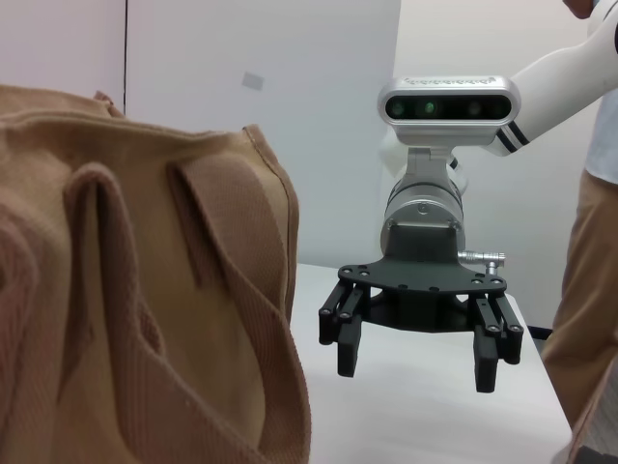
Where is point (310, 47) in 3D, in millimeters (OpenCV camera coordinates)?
(13, -318, 1007)

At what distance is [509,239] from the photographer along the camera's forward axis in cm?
209.9

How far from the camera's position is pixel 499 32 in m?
1.874

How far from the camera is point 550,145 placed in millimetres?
1995

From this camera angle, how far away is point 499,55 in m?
1.892

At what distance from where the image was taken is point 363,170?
1.030 meters

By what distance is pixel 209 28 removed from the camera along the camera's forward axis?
104.8cm

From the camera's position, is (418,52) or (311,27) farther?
(418,52)

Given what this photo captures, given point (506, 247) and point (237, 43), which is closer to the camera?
point (237, 43)

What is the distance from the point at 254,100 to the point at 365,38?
0.222 meters

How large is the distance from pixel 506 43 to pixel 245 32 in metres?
1.155

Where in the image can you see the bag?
(146, 291)

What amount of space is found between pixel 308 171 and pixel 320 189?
0.039m

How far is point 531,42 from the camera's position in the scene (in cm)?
186.1

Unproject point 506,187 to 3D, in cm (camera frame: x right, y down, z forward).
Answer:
(70.9, -16.5, 205.8)

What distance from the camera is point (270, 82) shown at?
3.410 ft

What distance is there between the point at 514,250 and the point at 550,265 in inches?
5.12
